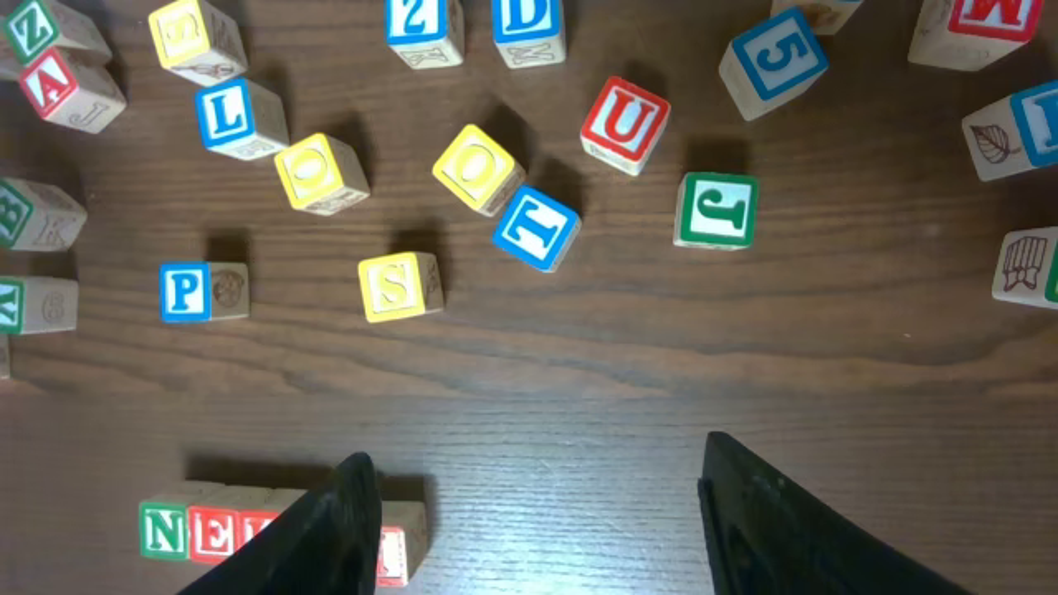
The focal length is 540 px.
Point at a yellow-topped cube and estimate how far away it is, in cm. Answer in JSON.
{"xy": [480, 172], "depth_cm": 24.5}
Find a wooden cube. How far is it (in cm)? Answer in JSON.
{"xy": [200, 50], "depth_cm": 27.0}
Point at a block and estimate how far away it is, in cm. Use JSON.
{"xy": [625, 123], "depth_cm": 23.3}
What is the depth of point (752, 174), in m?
0.253
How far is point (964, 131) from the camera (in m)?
0.234
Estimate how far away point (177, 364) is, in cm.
31.2
